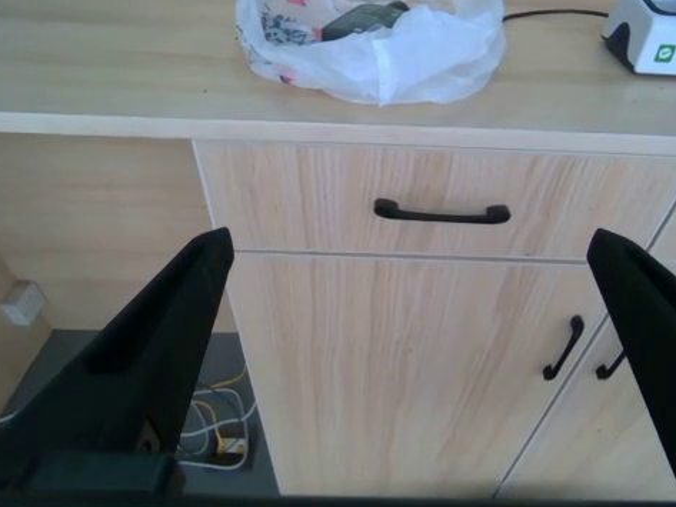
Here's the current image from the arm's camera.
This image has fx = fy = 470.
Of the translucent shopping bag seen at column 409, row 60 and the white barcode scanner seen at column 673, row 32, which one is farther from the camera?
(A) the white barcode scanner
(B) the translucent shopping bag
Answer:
(A) the white barcode scanner
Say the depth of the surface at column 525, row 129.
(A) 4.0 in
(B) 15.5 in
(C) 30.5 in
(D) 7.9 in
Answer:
(B) 15.5 in
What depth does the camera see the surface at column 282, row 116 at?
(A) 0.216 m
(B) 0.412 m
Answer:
(B) 0.412 m
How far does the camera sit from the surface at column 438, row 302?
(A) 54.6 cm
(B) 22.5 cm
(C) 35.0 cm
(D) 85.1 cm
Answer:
(A) 54.6 cm
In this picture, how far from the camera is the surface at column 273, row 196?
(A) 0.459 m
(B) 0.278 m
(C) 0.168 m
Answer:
(A) 0.459 m
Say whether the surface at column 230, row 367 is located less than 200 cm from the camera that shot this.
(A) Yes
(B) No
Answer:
(A) Yes
